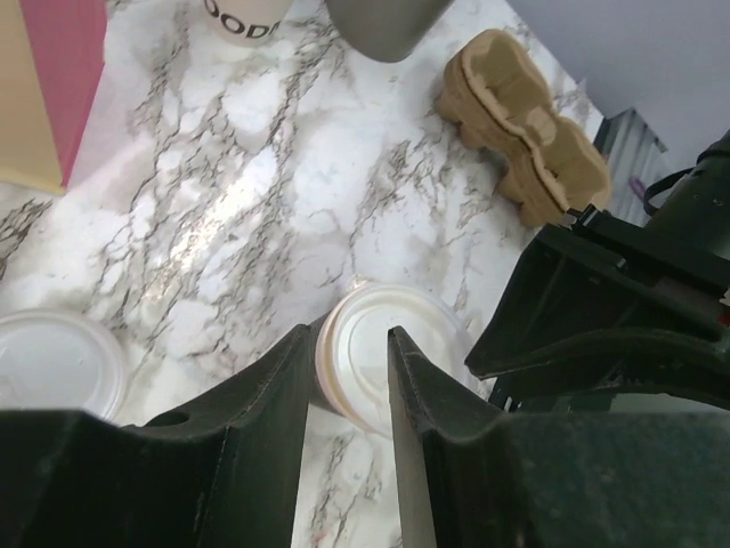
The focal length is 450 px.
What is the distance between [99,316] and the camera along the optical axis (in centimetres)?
28.9

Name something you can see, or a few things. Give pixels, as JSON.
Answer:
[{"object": "cup", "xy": [383, 359]}]

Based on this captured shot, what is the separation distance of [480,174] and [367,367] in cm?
31.2

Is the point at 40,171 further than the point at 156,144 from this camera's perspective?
No

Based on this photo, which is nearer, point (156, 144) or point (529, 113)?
point (156, 144)

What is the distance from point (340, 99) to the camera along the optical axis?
1.371ft

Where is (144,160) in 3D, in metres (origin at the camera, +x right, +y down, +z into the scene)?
(-0.163, -0.086, 0.322)

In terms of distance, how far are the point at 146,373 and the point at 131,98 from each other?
0.201m

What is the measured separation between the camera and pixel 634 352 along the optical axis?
0.186 meters

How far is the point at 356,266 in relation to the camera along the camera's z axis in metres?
0.389

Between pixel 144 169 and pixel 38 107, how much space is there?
4.70 inches

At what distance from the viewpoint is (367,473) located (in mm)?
354

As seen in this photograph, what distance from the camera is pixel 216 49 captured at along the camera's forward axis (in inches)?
14.47

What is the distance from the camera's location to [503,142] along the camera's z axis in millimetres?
434

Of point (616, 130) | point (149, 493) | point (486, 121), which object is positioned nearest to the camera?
point (149, 493)

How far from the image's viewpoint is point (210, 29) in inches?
14.53

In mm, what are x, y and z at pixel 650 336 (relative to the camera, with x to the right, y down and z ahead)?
(108, 22, 169)

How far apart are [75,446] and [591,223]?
0.721 ft
